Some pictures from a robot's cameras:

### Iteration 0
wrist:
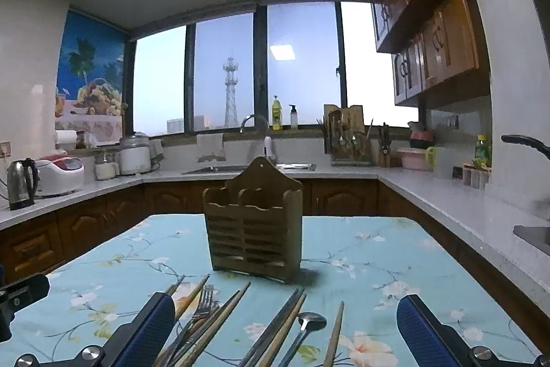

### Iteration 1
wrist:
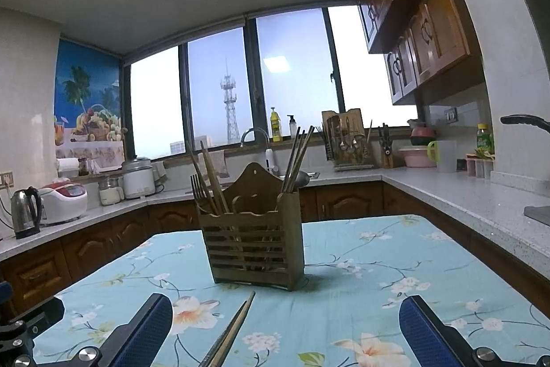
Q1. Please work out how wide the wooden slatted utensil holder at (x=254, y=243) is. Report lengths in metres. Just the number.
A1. 0.157

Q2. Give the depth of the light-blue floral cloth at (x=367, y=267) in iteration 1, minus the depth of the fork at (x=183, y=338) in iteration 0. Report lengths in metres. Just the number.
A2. 0.141

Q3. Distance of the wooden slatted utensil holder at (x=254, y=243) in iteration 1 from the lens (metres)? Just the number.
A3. 0.390

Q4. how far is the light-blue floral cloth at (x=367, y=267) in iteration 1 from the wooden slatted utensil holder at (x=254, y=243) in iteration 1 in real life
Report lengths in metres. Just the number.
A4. 0.182

